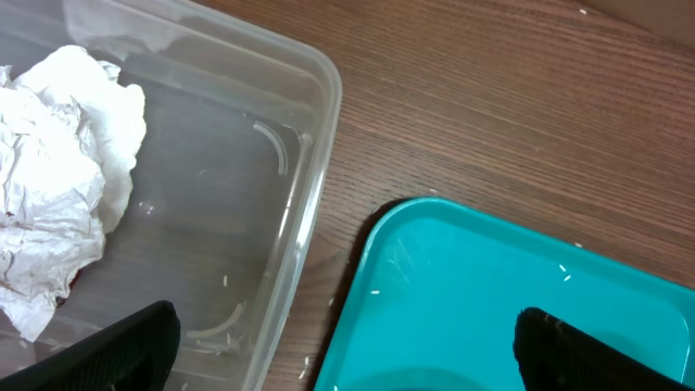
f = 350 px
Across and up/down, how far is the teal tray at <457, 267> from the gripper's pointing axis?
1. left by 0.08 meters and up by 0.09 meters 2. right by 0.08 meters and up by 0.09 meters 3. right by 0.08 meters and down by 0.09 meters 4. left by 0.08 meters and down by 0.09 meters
3
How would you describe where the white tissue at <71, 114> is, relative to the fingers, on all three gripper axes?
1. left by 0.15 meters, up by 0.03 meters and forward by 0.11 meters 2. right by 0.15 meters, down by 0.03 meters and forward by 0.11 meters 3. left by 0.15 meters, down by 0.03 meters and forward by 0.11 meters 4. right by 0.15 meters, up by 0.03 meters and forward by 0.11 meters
1
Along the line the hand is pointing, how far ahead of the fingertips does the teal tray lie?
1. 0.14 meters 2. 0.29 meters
1
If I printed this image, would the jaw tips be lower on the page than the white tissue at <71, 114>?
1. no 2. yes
2
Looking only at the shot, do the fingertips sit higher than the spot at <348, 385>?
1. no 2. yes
2
